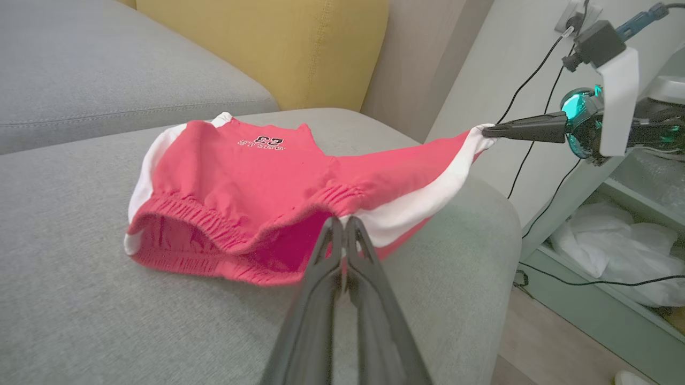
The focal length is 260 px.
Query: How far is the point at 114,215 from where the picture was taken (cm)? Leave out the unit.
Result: 21.4
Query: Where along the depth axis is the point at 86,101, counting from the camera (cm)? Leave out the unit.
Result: 40.3
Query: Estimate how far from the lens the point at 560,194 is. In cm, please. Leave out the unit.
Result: 78.2
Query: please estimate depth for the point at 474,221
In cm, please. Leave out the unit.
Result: 41.9
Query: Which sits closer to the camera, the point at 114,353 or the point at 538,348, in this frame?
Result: point at 114,353
